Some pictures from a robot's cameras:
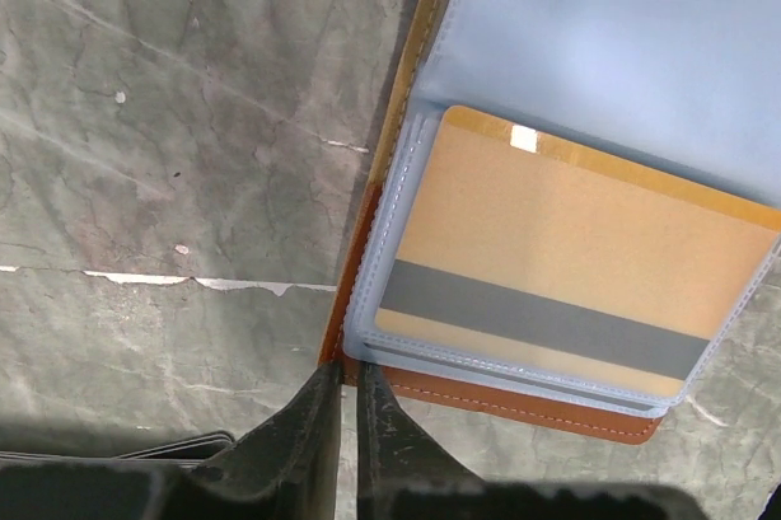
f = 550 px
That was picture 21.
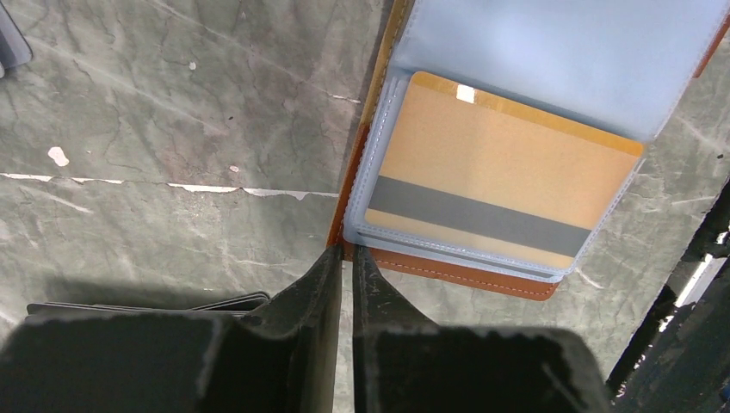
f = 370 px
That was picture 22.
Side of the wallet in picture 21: right.
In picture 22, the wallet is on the right.
